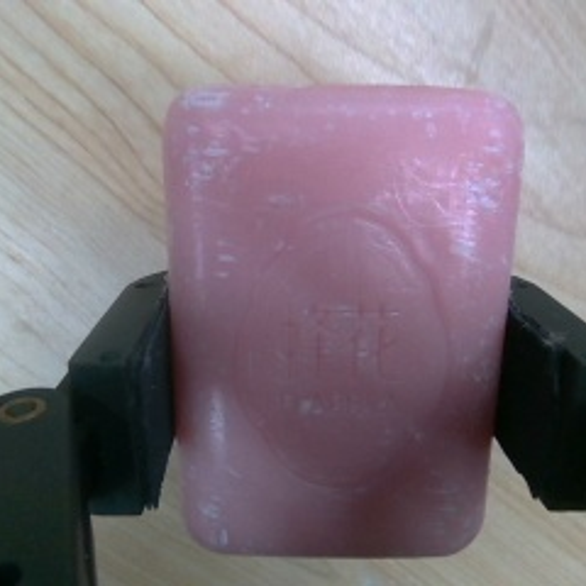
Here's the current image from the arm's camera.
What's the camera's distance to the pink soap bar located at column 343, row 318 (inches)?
3.0 inches.
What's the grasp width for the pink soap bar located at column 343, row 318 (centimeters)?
5.0 centimeters
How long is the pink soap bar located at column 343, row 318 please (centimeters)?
Maybe 7.1 centimeters.
